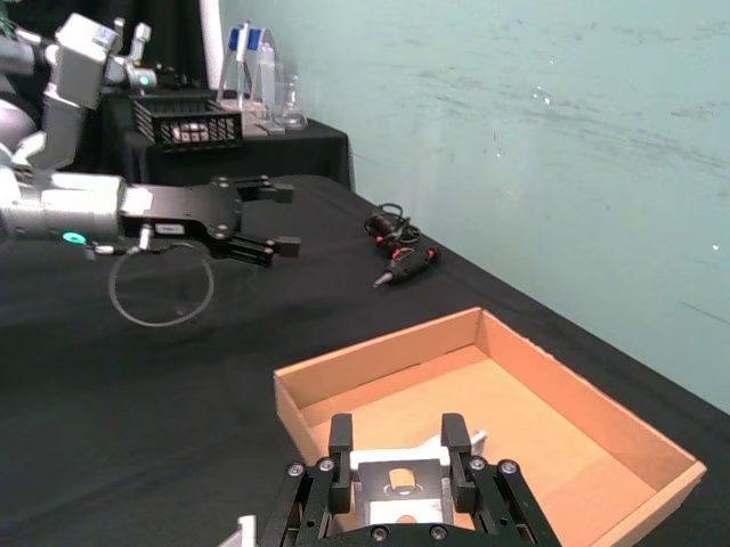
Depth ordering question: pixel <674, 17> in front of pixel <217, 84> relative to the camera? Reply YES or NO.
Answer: YES
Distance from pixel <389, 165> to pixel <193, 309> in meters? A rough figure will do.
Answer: 0.86 meters
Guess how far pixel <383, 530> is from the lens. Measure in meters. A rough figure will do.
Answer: 0.10 meters
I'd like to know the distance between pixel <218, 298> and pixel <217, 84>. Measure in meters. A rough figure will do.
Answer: 2.32 meters
